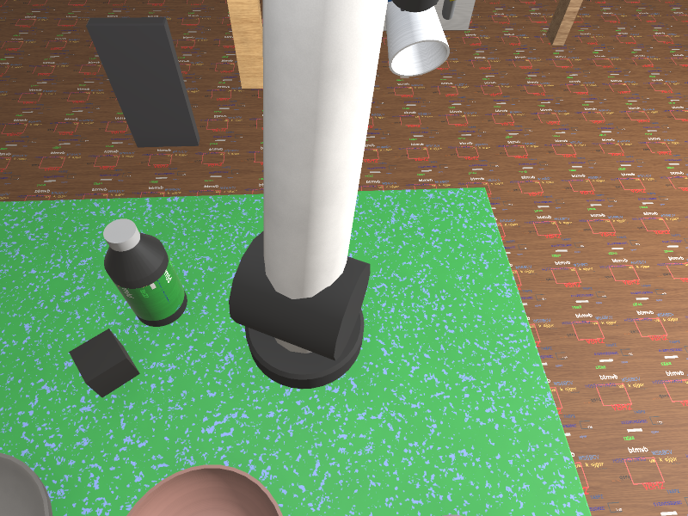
How far away does the bottle at pixel (144, 273) sit from the point where this was shot?

475 mm.

Quick sanity check: the cube at pixel (104, 363) more than 300 mm out from the camera? True or false?

True.

Which one's nearer, the surface at (318, 291) or the surface at (211, 371)?

The surface at (318, 291).

